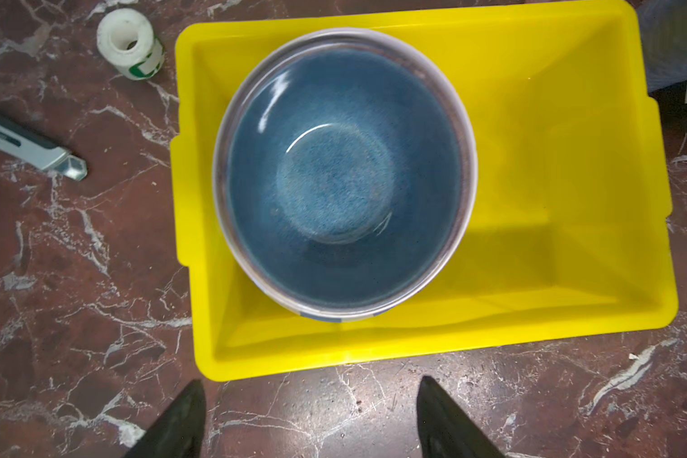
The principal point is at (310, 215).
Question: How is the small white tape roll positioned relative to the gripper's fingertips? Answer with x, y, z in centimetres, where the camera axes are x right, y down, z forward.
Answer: (-18.0, -21.2, 20.8)

